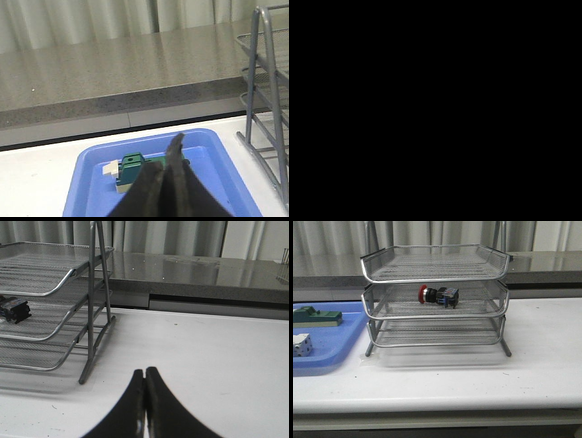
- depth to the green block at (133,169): 20.0 inches
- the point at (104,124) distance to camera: 28.2 inches
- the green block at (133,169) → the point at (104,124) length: 8.9 inches
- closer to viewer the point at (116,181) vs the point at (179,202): The point at (179,202)
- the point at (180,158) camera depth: 4.6 inches
